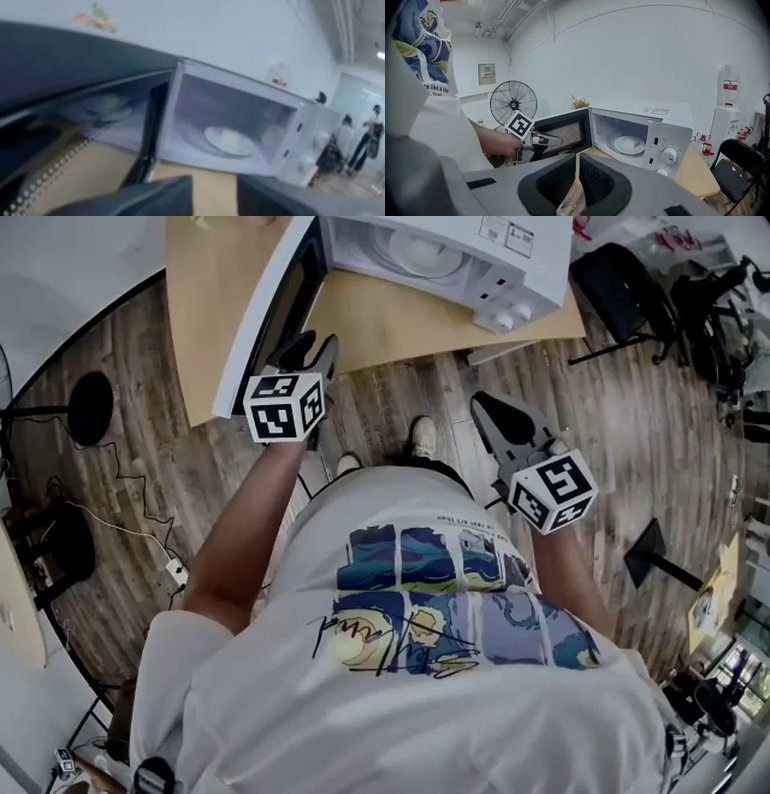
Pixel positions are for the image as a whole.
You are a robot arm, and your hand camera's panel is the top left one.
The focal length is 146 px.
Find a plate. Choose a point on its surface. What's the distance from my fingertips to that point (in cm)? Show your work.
Where the fingertips would meet: at (223, 170), depth ≈ 11.0 cm
Plate: at (230, 140), depth ≈ 41.5 cm
Forward = object depth - fingertip depth = 41.5 - 11.0 = 30.5 cm
Right of the fingertips ≈ 4.2 cm
Down from the fingertips ≈ 5.7 cm
Straight-line distance = sqrt(forward^2 + right^2 + down^2) = sqrt(30.5^2 + 4.2^2 + 5.7^2) = 31.3 cm
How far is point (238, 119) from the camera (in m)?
0.575
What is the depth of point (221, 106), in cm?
56.0
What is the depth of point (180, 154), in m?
0.318
